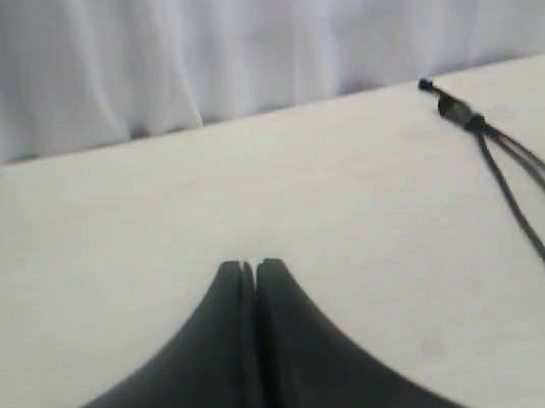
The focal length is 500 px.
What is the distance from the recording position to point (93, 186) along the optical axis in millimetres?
582

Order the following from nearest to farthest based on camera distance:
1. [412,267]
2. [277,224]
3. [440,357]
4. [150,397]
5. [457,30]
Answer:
[150,397]
[440,357]
[412,267]
[277,224]
[457,30]

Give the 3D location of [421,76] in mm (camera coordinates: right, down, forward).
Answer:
(207, -178, 706)

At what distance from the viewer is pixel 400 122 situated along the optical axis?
62.3cm

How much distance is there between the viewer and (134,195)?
562mm

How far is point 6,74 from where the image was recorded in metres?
0.556

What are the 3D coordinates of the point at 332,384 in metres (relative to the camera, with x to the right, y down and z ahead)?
(0.008, 0.023, 0.066)

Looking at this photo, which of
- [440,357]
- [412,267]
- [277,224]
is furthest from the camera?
[277,224]

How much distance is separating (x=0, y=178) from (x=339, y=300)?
45.0cm

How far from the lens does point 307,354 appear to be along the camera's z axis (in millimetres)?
75

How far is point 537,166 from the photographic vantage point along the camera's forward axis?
0.534m

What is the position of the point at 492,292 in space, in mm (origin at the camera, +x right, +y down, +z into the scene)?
(178, 71, 421)

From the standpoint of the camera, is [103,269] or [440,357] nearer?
[440,357]

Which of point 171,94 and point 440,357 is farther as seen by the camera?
point 171,94

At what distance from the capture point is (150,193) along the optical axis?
562 mm

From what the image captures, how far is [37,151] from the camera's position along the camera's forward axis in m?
0.630

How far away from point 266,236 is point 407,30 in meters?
0.352

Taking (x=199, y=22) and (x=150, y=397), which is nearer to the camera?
(x=150, y=397)

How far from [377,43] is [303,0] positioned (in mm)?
123

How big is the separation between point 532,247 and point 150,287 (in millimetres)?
340

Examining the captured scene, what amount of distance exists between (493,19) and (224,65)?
1.188 ft

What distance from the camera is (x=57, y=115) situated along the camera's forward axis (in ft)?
1.978

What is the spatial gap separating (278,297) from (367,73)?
63.1 cm
